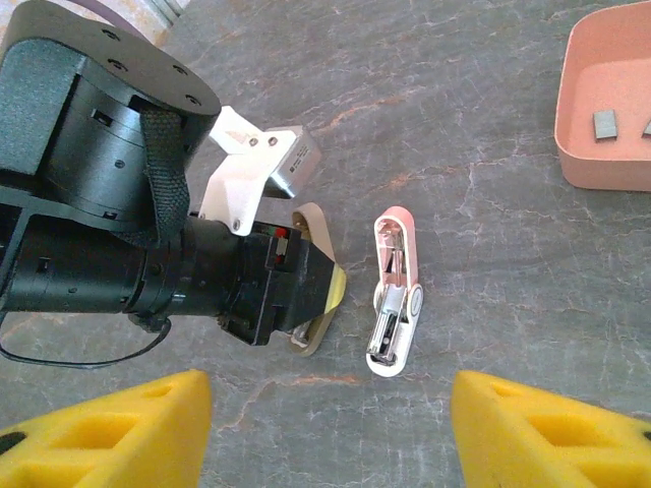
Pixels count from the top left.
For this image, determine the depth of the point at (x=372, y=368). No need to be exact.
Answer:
27 cm
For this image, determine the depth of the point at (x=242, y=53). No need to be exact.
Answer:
56 cm
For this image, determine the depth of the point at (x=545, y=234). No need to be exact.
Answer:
27 cm
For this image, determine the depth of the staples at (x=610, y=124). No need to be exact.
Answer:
28 cm
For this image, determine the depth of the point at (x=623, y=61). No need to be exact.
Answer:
30 cm
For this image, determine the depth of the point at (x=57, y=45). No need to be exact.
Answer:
12 cm
